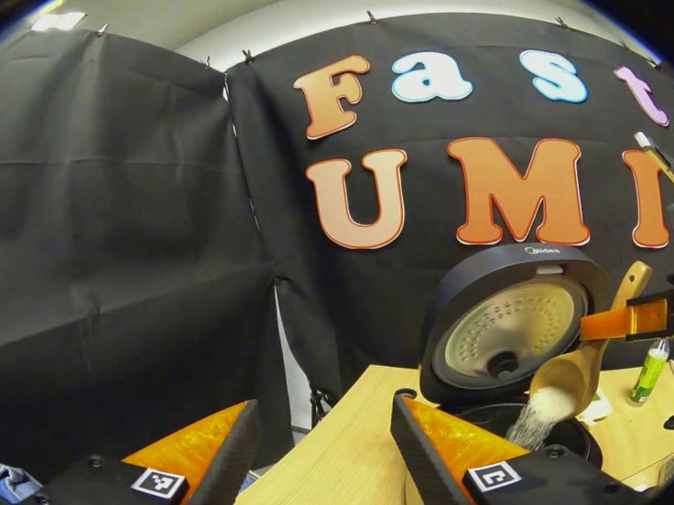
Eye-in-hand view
> In this picture, how far from the camera is the surface at column 463, row 93?
a) 38.9 centimetres b) 107.2 centimetres c) 178.1 centimetres d) 64.6 centimetres
d
> which one is more distant the rice cooker at pixel column 507, row 349 or the surface at column 322, row 127
a) the rice cooker at pixel column 507, row 349 b) the surface at column 322, row 127
b
> Where along the depth axis is the surface at column 146, row 191, counting from the camera?
a) 33.4 centimetres b) 62.1 centimetres
b
> What distance is the surface at column 92, row 139 from the camera at?
a) 46.2 centimetres b) 30.7 centimetres c) 20.4 centimetres
a
> Which object has the greater depth, the surface at column 470, row 321 or the surface at column 250, row 335?
a) the surface at column 250, row 335 b) the surface at column 470, row 321
a
> Between the surface at column 470, row 321 and the rice cooker at pixel column 507, row 349, how far is it?
a) 8.9 centimetres b) 19.6 centimetres
a
> Say whether the surface at column 444, row 316 is located less than 10 centimetres from the camera that shot this.
a) No b) Yes
a
> How distant is the surface at column 463, row 93 from the surface at column 92, row 139?
a) 95.6 centimetres b) 180.0 centimetres c) 338.9 centimetres d) 638.1 centimetres
a
